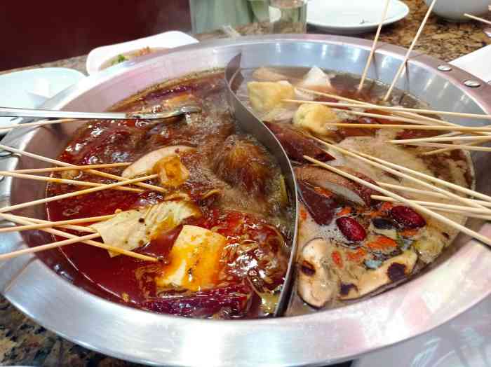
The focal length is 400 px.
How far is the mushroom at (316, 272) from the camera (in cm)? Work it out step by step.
Endpoints: (314, 238), (318, 307)
Real span ≈ 4.0 cm
Apparent span = √((318 - 314)² + (307 - 238)²) = 69 px
Depth = focal length · real span / apparent span = 400 · 4.0 / 69 = 23.2 cm
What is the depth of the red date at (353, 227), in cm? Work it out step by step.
Endpoints: (339, 217), (362, 241)
Real span ≈ 2.0 cm
Apparent span = √((362 - 339)² + (241 - 217)²) = 33 px
Depth = focal length · real span / apparent span = 400 · 2.0 / 33 = 24.2 cm
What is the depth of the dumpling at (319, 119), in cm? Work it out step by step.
Endpoints: (294, 112), (336, 128)
Real span ≈ 3.9 cm
Apparent span = √((336 - 294)² + (128 - 112)²) = 45 px
Depth = focal length · real span / apparent span = 400 · 3.9 / 45 = 34.7 cm
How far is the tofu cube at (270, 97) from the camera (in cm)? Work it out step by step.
Endpoints: (247, 94), (294, 94)
Real span ≈ 4.5 cm
Apparent span = 294 - 247 = 47 px
Depth = focal length · real span / apparent span = 400 · 4.5 / 47 = 38.3 cm
